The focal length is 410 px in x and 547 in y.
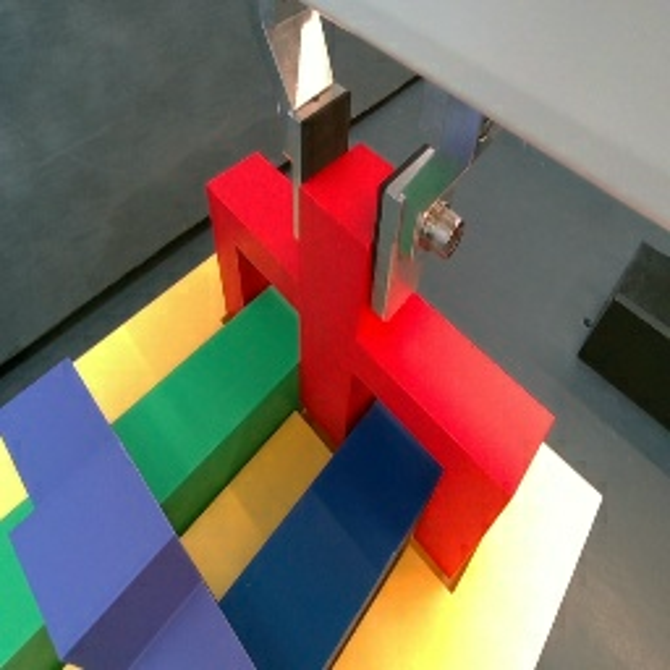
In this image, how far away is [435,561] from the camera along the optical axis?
0.17m

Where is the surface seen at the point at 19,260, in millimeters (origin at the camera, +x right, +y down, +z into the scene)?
(-207, -39, 274)

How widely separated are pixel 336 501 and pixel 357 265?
0.07m

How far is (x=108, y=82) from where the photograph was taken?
11.94 inches

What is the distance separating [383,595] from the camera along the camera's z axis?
0.561ft

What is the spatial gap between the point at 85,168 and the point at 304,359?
222 mm

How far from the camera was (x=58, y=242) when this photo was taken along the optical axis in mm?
287

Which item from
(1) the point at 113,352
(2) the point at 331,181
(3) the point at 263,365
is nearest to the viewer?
(2) the point at 331,181

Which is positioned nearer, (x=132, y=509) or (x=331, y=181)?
(x=132, y=509)

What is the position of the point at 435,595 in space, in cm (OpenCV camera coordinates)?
(4.6, 8.2, 17.2)

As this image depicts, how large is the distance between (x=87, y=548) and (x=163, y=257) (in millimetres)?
258

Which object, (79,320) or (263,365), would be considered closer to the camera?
(263,365)

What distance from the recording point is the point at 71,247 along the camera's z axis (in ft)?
0.96

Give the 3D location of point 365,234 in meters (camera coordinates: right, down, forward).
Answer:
(0.012, -0.024, 0.125)

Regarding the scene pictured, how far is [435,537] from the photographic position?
164 mm

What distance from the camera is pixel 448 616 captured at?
168mm

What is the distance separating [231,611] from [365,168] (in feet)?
0.40

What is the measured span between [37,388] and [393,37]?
161 mm

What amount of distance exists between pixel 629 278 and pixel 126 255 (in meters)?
0.39

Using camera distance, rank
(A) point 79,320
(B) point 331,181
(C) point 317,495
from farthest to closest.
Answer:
(A) point 79,320 > (C) point 317,495 > (B) point 331,181

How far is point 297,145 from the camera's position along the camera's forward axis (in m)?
0.13

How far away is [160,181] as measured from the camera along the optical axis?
32.6 cm
